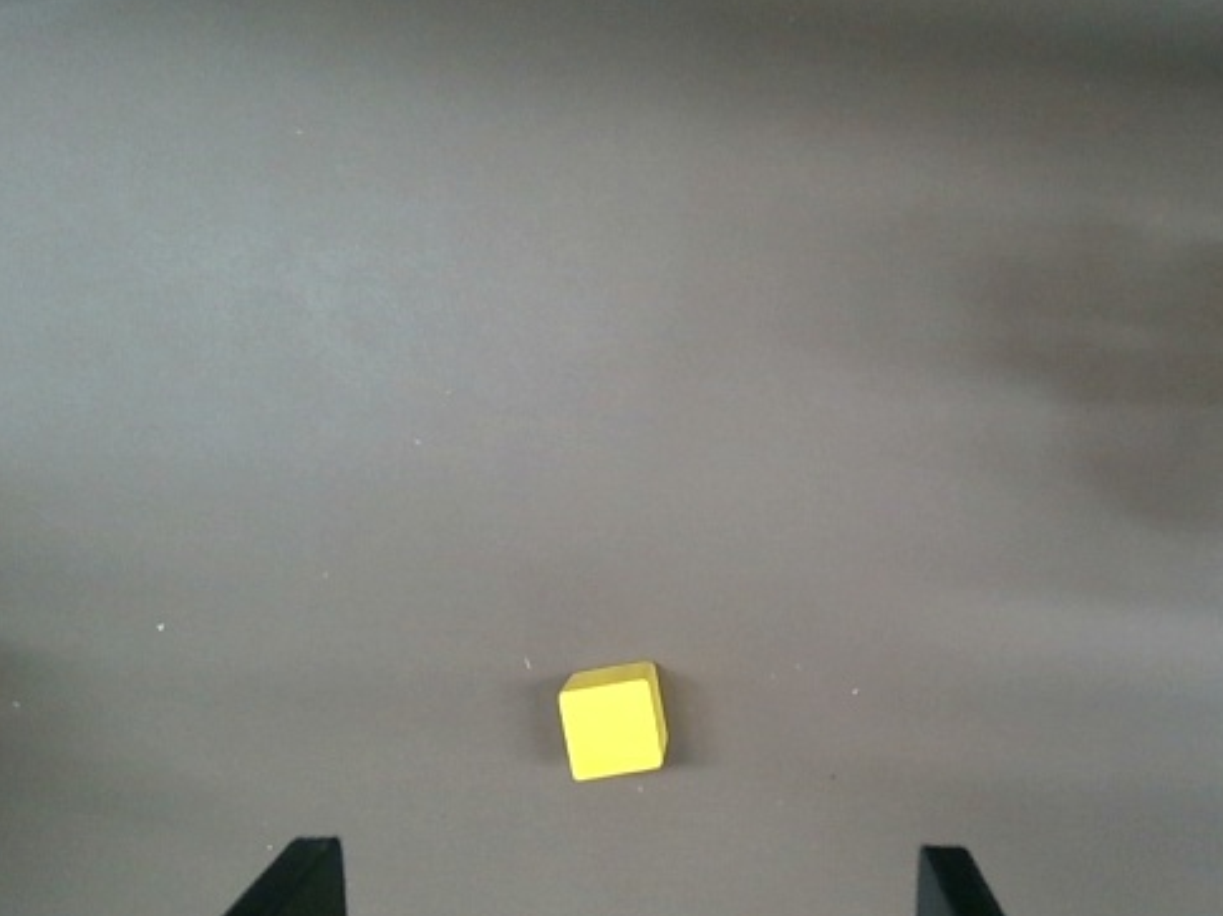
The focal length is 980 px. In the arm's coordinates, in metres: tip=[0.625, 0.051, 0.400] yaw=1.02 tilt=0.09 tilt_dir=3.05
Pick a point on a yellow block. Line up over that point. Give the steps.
Yellow block: pixel (611, 710)
Where the gripper would land: (708, 593)
Offset right in the image ≈ -0.050 m
Offset up in the image ≈ -0.056 m
Image right, in the arm's axes = (cos(yaw), sin(yaw)) = (cos(1.02), sin(1.02)) = (0.523, 0.852)
Image up, in the arm's axes = (-sin(yaw), cos(yaw)) = (-0.852, 0.523)
Move = offset right * image right + offset up * image up = -0.050 * (0.523, 0.852) + (-0.056) * (-0.852, 0.523) = (0.022, -0.072) m
Goal = tip + move = (0.625, 0.051) + (0.022, -0.072) = (0.647, -0.021) m
Length of the move = sqrt(0.022^2 + (-0.072)^2) = 0.075 m
Already lined up (within 0.02 m)? 0.075 >= 0.02, so no
